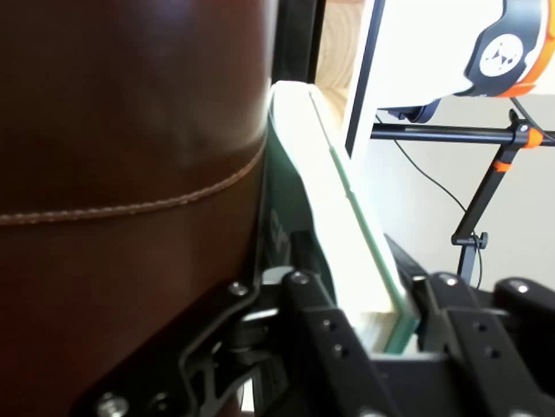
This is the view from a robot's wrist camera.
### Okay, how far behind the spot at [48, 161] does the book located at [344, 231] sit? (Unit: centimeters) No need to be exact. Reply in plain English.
Around 2 centimetres deeper.

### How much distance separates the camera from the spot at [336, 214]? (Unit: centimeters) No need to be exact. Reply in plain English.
Its depth is about 16 centimetres.

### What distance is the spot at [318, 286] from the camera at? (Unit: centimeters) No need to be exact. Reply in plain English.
I'd say 12 centimetres.

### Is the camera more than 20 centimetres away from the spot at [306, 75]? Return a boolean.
True

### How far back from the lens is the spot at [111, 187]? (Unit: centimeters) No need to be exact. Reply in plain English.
Approximately 14 centimetres.

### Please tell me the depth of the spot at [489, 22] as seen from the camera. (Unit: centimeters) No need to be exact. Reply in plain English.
The spot at [489, 22] sits about 37 centimetres away.

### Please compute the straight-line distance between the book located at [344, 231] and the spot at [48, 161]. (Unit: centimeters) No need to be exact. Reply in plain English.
I get 10 centimetres.

